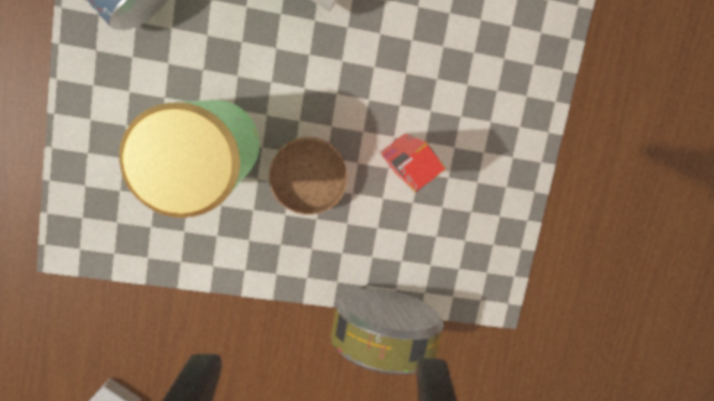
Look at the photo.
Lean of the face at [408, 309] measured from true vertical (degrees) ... 0 degrees
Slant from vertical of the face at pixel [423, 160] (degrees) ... 89 degrees
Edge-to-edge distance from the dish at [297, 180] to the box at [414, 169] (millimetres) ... 30 mm
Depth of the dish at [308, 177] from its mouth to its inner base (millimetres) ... 19 mm
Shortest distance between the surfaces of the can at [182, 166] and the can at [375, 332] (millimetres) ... 121 mm
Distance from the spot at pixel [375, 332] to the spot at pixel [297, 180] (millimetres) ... 136 mm
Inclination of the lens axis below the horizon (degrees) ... 77 degrees
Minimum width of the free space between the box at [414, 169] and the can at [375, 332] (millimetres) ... 100 mm
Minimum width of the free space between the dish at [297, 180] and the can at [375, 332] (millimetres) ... 69 mm
